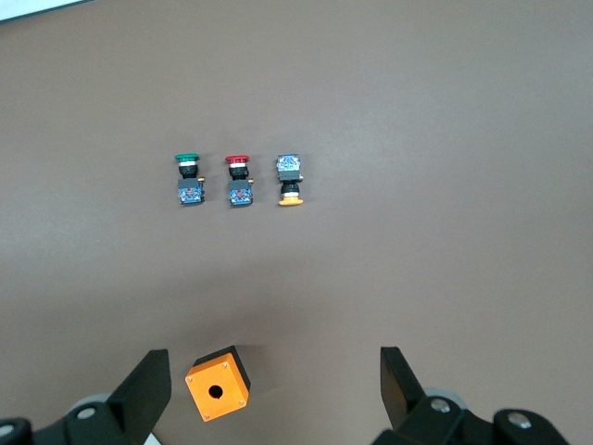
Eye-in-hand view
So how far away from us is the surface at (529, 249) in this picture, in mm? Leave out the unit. 599
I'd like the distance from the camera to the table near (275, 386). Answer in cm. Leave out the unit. 61.3
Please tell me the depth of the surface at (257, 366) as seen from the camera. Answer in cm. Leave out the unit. 61.0
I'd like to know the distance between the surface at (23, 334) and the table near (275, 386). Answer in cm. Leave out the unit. 43.6
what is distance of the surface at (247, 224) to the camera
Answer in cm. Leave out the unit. 59.2
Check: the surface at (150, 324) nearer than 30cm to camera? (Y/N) N
